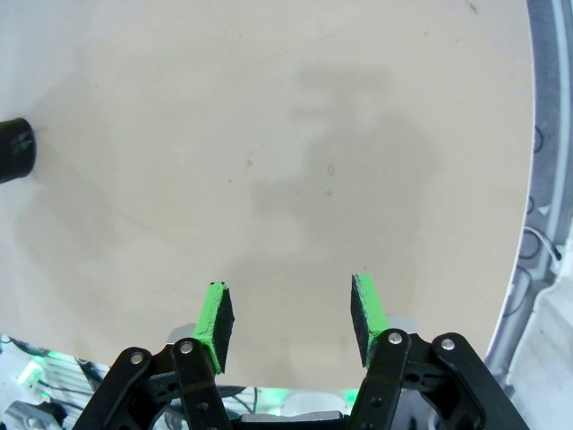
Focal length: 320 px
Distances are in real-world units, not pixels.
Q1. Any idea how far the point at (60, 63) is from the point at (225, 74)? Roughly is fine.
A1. 21cm

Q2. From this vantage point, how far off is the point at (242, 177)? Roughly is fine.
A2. 31cm

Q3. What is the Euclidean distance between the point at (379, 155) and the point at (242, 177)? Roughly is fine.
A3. 13cm

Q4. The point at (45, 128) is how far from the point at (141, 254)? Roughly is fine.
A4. 20cm

